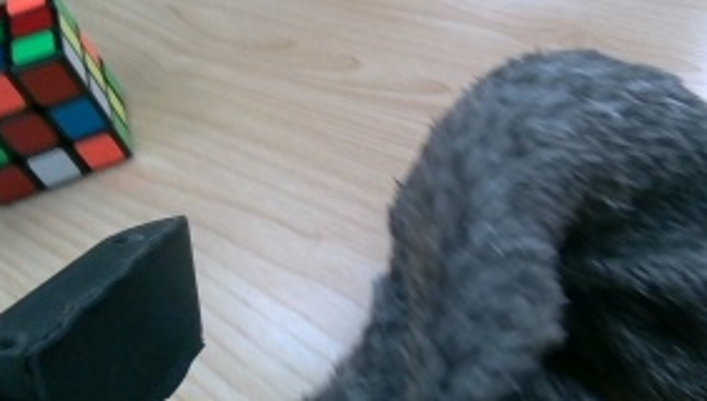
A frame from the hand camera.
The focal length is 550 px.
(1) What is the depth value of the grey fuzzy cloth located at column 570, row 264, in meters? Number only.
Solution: 0.127
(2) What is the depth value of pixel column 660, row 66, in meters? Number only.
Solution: 0.231
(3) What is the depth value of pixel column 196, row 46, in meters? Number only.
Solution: 0.305
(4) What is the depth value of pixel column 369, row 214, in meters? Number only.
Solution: 0.206
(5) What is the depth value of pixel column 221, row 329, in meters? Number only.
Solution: 0.186
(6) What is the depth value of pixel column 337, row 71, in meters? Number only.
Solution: 0.269
